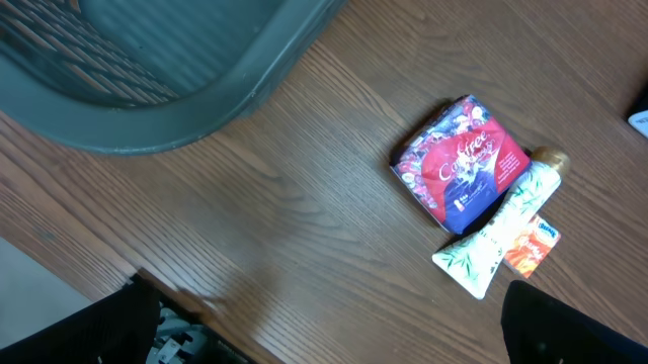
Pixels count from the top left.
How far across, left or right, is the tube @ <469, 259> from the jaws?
Right by 17.6 cm

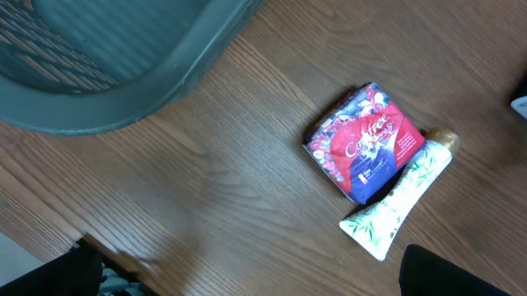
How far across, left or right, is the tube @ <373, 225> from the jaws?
Right by 17.8 cm

